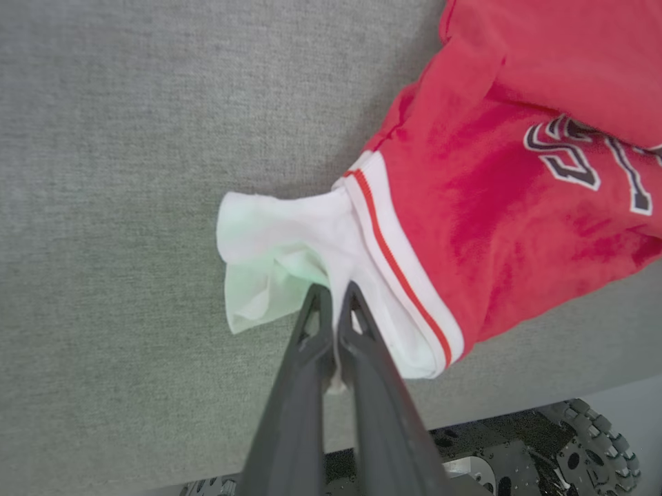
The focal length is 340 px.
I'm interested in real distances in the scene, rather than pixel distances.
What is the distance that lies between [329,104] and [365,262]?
0.07m

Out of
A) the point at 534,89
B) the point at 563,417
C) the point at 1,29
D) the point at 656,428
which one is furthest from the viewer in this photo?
the point at 656,428

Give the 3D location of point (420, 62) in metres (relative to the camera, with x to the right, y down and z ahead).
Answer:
(0.042, -0.087, 0.154)

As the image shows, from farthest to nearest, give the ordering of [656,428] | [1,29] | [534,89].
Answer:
[656,428]
[534,89]
[1,29]

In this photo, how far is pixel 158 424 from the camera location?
0.15 metres

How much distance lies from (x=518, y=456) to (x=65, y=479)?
505 mm

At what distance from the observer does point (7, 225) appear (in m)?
0.12

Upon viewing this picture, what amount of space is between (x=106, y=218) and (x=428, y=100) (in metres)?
0.13

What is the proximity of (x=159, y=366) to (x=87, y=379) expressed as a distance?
0.089 feet

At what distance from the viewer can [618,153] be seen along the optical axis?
162mm

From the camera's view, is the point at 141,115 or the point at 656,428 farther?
the point at 656,428

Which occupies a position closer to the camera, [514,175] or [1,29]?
[1,29]

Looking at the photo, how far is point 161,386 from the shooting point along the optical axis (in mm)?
146

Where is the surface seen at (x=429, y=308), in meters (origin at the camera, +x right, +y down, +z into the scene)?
(0.040, 0.025, 0.138)

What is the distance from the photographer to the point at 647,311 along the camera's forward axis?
0.21 metres

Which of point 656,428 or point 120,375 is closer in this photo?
point 120,375

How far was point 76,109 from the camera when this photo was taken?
0.12 meters

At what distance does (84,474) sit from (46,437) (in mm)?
27

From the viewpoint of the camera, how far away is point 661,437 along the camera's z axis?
0.73 meters

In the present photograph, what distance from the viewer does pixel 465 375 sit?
0.18m

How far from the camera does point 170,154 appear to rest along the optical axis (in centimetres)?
13.0

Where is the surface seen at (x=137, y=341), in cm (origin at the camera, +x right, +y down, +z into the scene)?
(-7.9, 3.8, 13.9)
